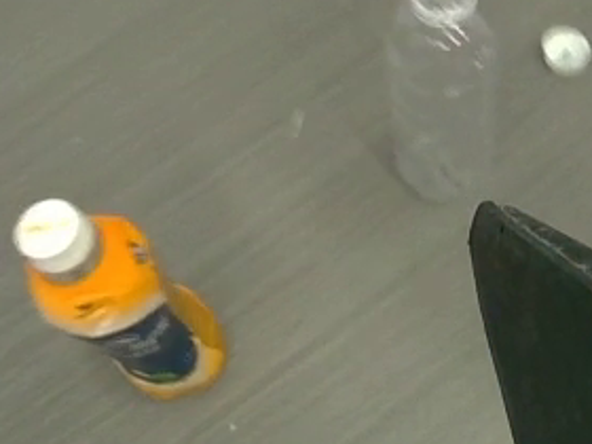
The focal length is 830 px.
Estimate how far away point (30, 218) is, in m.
0.38
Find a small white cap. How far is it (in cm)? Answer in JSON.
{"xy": [51, 235], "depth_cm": 37.6}
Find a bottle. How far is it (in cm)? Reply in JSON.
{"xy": [94, 282], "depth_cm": 39.5}
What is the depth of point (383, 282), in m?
0.55
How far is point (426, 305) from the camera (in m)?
0.54
